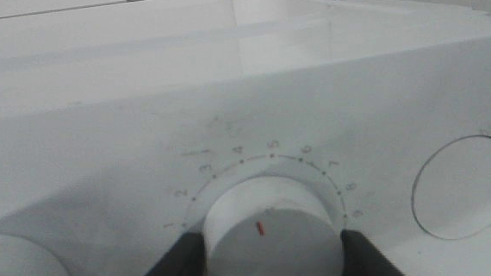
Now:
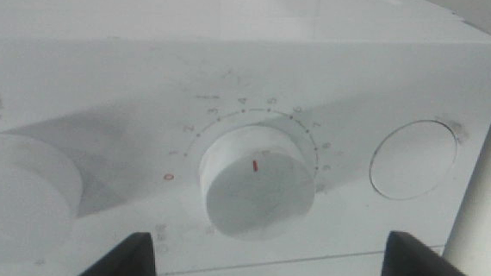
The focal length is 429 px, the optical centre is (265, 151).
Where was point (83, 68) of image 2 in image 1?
[45, 144]
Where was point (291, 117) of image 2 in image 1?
[301, 160]
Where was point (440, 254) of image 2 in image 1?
out of view
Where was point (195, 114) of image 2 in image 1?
[185, 175]
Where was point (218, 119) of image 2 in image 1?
[214, 176]
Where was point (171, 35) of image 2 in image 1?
[141, 89]
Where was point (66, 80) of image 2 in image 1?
[29, 161]
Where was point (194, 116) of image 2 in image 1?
[184, 177]
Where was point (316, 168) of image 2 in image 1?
[345, 216]
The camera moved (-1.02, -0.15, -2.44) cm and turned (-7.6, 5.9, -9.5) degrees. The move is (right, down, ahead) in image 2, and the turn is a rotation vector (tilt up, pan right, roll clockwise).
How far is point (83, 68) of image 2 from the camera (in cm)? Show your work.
Same point in image 1: (45, 144)
Lens distortion: small
Corrected for the turn = (45, 144) rotated by (7.6, -5.9, 9.5) degrees = (-9, 41)
Disparity in x = -9 - 83 = -92 px
Pixels from centre = -9 - 265 = -274 px
Depth = (focal length × move right - pixels from centre × move ahead) / disparity = (429 × (-1.02) - (-274) × (-2.44)) / (-92) = (-437.58 - 668.56) / (-92) = -1106.14 / (-92) = 12.0 cm
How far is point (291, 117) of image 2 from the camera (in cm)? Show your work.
Same point in image 1: (301, 160)
Lens distortion: small
Corrected for the turn = (301, 160) rotated by (7.6, -5.9, 9.5) degrees = (260, 105)
Disparity in x = 260 - 291 = -31 px
Pixels from centre = 260 - 265 = -5 px
Depth = (focal length × move right - pixels from centre × move ahead) / disparity = (429 × (-1.02) - (-5) × (-2.44)) / (-31) = (-437.58 - 12.2) / (-31) = -449.78 / (-31) = 14.5 cm
